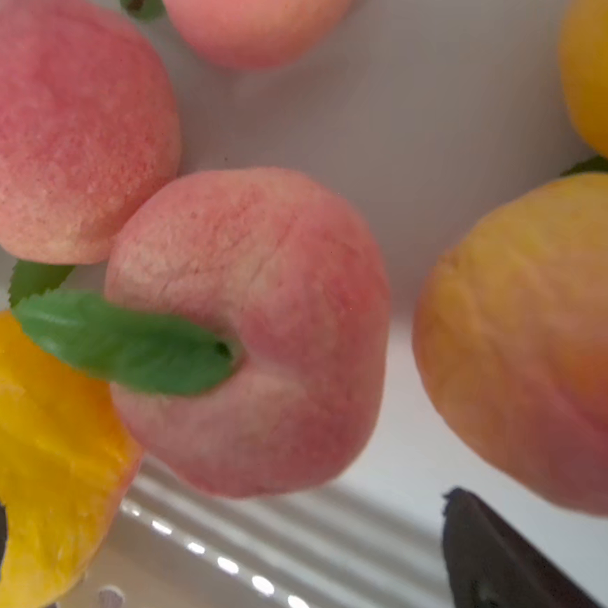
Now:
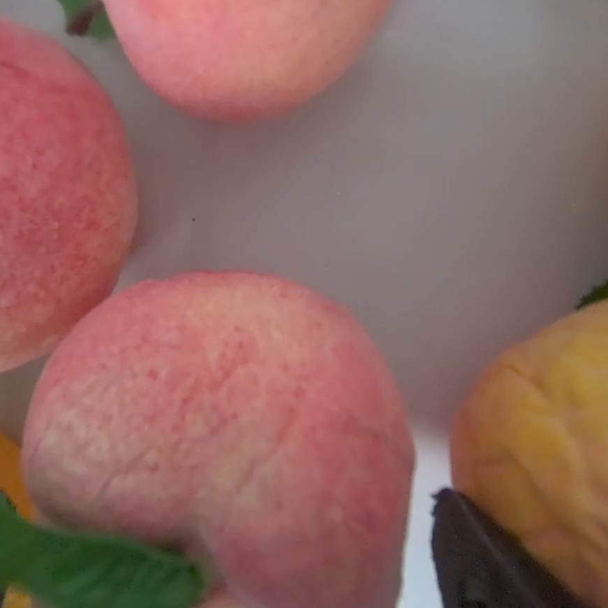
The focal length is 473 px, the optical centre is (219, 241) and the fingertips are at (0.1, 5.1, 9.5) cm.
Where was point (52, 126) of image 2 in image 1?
[121, 64]
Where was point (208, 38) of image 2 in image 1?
out of view
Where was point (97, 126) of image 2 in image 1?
[151, 69]
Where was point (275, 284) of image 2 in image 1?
[281, 169]
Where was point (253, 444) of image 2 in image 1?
[262, 248]
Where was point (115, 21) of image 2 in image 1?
out of view
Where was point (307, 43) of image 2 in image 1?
out of view
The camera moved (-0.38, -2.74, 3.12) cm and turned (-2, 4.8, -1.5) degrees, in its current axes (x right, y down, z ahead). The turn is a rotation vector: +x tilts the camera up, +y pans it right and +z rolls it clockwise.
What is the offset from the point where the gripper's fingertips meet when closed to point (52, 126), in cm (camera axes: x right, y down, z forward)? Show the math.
In image 1: (121, 64)
Lens distortion: small, but non-square pixels can throw off triangulation
Depth ≈ 8.4 cm
Right of the camera = (x - centre x) × depth / focal length = (52 - 219) × 8.4 / 473 = -3.0 cm
Down from the camera = (y - centre y) × depth / focal length = (126 - 241) × 8.4 / 473 = -2.0 cm
Offset = (right, down, depth) - fingertips = (-3.0, -2.0, 8.4) - (0.1, 5.1, 9.5) = (-3.1, -7.1, -1.1) cm
If I closed now, would that point be between the fingertips? no
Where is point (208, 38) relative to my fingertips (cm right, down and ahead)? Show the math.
In image 1: out of view, so can't triangulate
Depth ≈ 7.6 cm
Right of the camera ≈ -0.2 cm
Down from the camera ≈ -3.0 cm
Offset = (right, down, depth) - fingertips = (-0.2, -3.0, 7.6) - (0.1, 5.1, 9.5) = (-0.3, -8.1, -1.9) cm
If I closed now, would that point be between the fingertips? no
